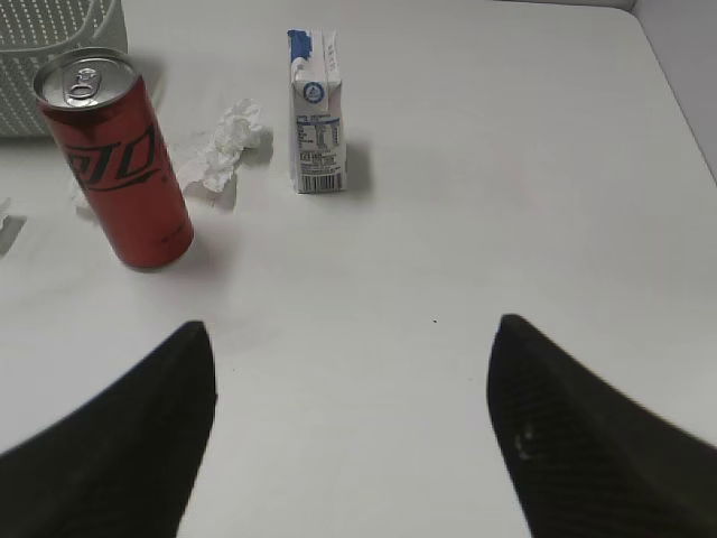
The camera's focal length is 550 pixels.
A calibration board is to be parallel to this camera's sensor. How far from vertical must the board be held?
54°

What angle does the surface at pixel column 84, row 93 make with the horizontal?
2°

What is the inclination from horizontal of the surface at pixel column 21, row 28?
72°

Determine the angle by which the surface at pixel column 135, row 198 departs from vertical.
1°

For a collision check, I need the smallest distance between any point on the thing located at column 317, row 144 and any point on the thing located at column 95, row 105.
8.3 cm

